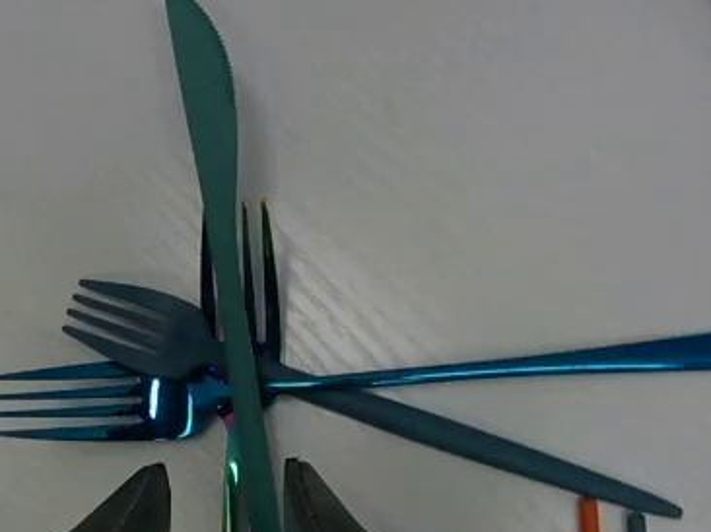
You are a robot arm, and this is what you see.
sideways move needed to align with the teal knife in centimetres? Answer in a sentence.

The lateral shift required before the jaws line up with the teal knife is 0.9cm to the left.

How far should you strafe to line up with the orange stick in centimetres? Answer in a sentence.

For the fingers to line up with the orange stick, the hand should shift 9.4cm to the right.

